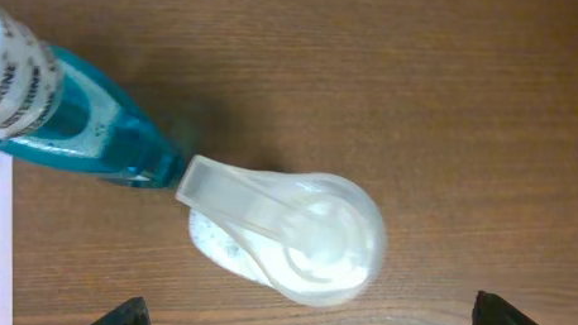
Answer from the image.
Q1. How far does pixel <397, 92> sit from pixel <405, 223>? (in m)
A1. 0.093 meters

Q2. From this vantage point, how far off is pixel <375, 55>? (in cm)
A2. 29.6 centimeters

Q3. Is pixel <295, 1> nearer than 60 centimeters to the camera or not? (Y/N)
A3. Y

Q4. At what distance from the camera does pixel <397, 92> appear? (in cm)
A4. 29.5 centimeters

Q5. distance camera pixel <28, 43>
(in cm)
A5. 10.5 centimeters

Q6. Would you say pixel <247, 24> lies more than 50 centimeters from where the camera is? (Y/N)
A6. N

